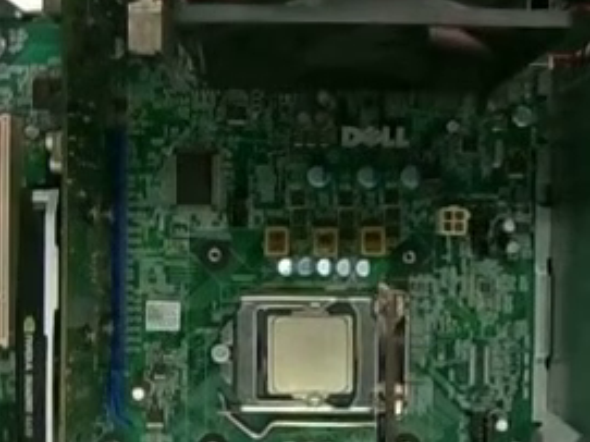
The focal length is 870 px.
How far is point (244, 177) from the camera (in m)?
0.334
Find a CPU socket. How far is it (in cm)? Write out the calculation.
Pixel: (305, 371)
Opposite edges: (303, 297), (303, 425)
Size in the image = 425 - 297 = 128 px
Physical size ≈ 4.9 cm
Depth = focal length · physical size / size in the image = 870 · 4.9 / 128 = 33.3 cm
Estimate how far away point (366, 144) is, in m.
0.336
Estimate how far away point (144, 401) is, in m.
0.333
